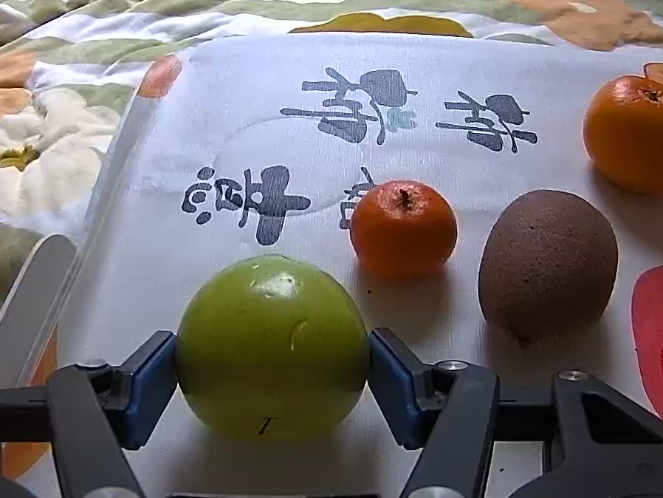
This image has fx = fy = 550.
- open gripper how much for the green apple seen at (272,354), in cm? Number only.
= 4.7
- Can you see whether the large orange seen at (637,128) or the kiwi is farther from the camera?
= large orange
